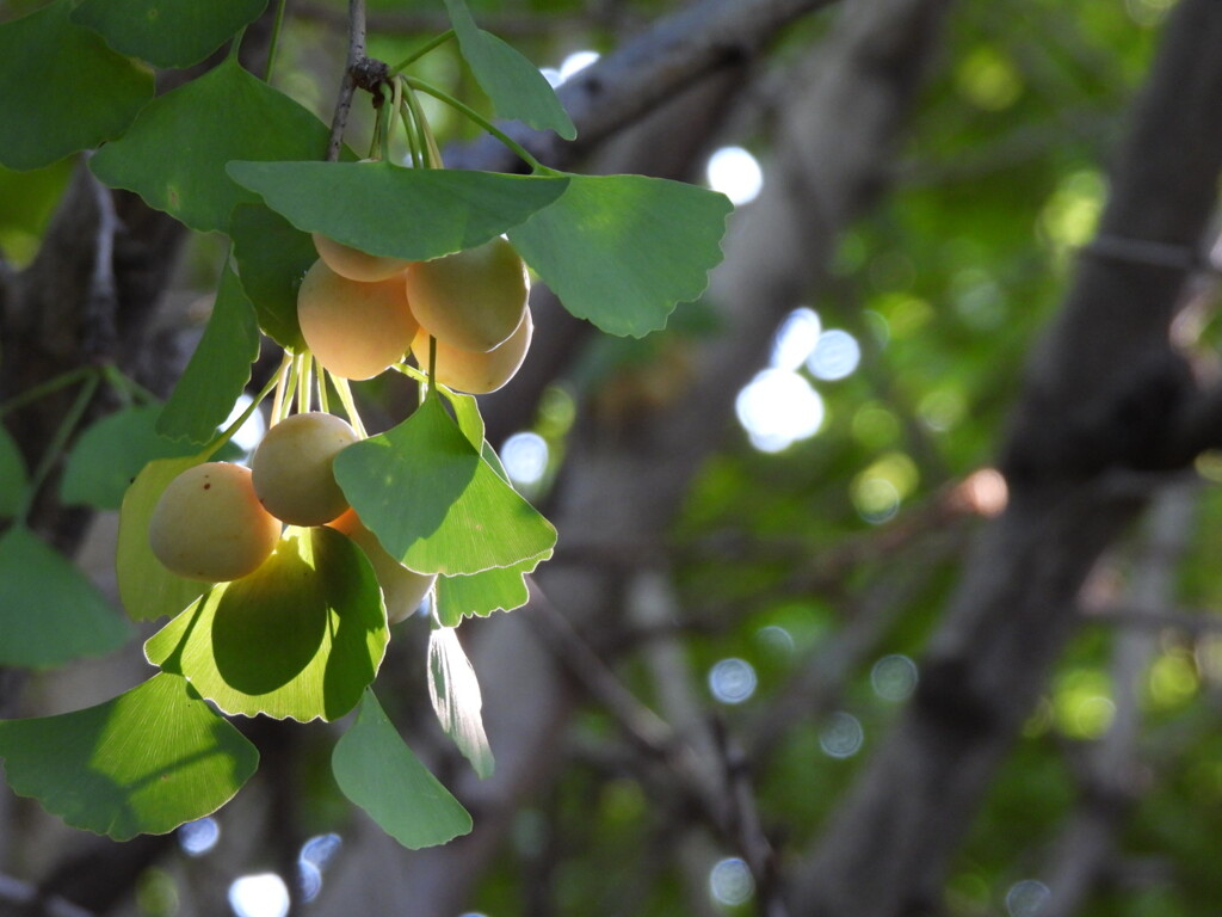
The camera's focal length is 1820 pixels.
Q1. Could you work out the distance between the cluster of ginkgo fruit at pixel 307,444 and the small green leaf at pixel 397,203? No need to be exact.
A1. 2 in

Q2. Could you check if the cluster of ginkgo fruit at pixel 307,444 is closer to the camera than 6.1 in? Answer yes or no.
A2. No

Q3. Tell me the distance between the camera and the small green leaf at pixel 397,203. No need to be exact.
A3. 13 in

